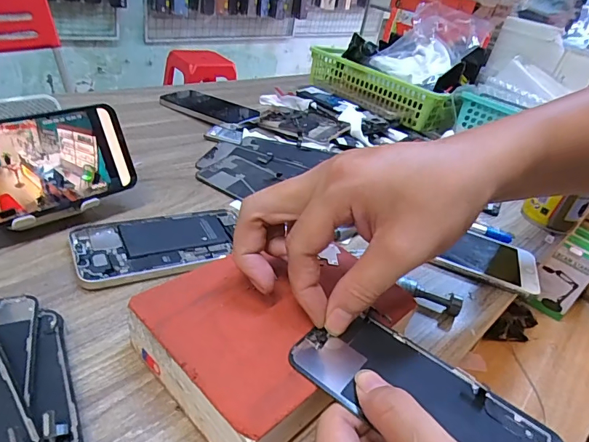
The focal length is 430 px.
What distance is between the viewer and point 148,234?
0.36 m

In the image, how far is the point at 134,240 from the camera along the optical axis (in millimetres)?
352

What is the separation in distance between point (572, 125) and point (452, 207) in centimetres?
12.8

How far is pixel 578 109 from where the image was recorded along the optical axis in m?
0.29

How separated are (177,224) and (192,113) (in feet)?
0.92

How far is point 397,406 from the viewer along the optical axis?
199 millimetres

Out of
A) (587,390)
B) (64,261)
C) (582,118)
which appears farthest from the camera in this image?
(587,390)

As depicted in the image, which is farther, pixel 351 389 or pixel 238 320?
pixel 238 320

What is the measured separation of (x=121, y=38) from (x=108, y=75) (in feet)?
0.67

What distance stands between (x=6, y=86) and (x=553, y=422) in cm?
239.6

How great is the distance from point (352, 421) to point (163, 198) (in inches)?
11.51

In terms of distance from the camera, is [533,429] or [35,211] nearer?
[533,429]

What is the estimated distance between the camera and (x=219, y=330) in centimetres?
25.0

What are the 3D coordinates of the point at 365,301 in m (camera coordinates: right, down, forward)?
(0.041, 0.047, 0.248)

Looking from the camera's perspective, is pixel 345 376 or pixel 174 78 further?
pixel 174 78

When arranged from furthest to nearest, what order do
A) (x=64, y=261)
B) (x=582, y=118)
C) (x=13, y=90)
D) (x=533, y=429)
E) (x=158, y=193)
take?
(x=13, y=90)
(x=158, y=193)
(x=64, y=261)
(x=582, y=118)
(x=533, y=429)

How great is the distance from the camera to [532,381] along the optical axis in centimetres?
129.5

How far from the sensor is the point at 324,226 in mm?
237

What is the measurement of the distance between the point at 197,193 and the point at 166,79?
1.95 metres

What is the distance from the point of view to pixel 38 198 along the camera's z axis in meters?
0.34

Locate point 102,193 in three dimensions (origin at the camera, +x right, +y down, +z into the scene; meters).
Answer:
(-0.166, -0.023, 0.369)

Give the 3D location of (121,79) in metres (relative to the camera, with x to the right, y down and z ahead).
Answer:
(-0.935, -0.763, 2.308)

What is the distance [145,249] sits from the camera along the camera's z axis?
346mm
